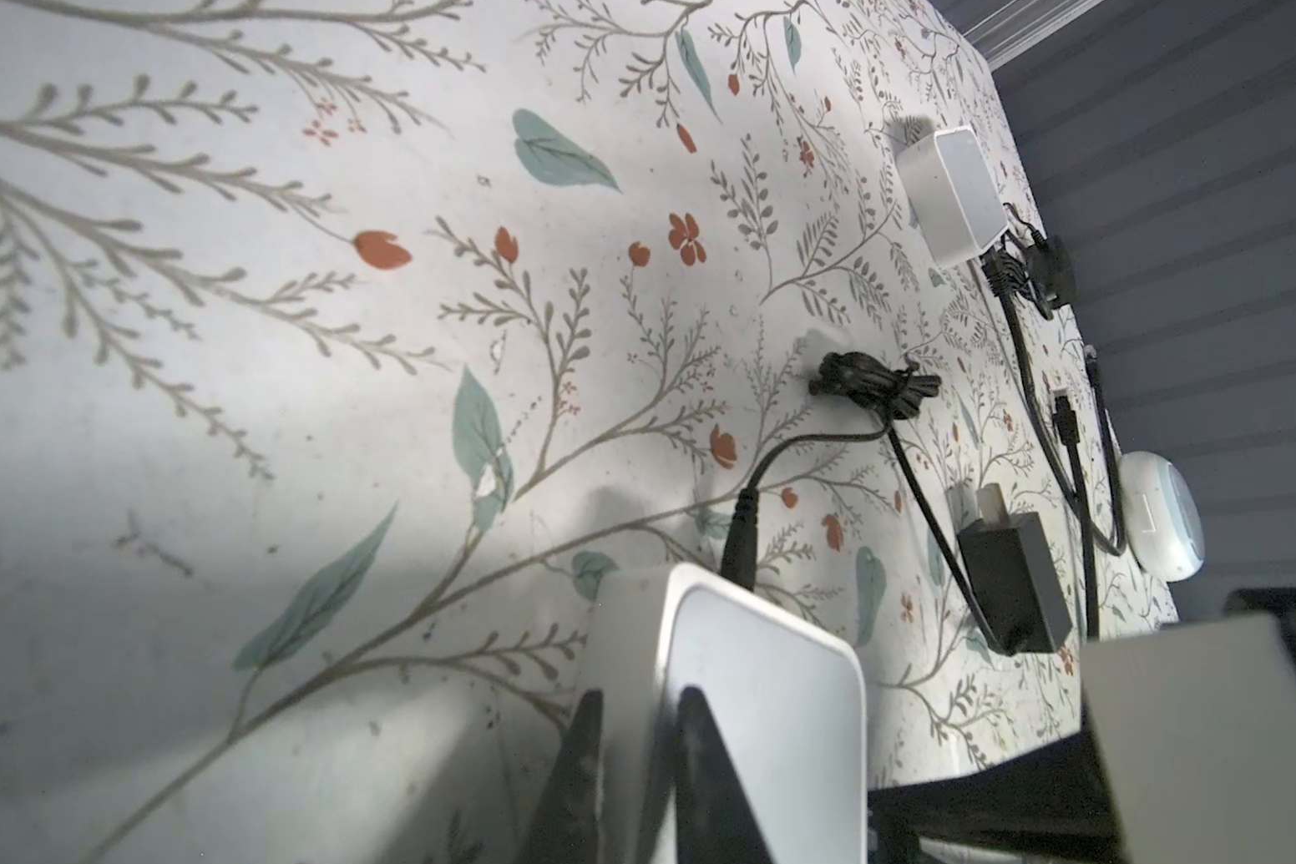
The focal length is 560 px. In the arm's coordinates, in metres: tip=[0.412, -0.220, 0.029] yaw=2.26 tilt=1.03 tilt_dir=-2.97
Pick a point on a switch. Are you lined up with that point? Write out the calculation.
Switch: pixel (766, 683)
Where the gripper would land if lowered vertically: (634, 728)
Gap right in the image ≈ 0.032 m
Gap up in the image ≈ 0.006 m
Image right, in the arm's axes = (cos(yaw), sin(yaw)) = (cos(2.26), sin(2.26)) = (-0.636, 0.772)
Image up, in the arm's axes = (-sin(yaw), cos(yaw)) = (-0.772, -0.636)
Move = gap right * image right + gap up * image up = 0.032 * (-0.636, 0.772) + 0.006 * (-0.772, -0.636) = (-0.025, 0.021) m
New position = tip + move = (0.412, -0.220) + (-0.025, 0.021) = (0.387, -0.199) m
Length of the move = sqrt((-0.025)^2 + 0.021^2) = 0.033 m
Lined up (within 0.02 m)? 0.033 >= 0.02, so no
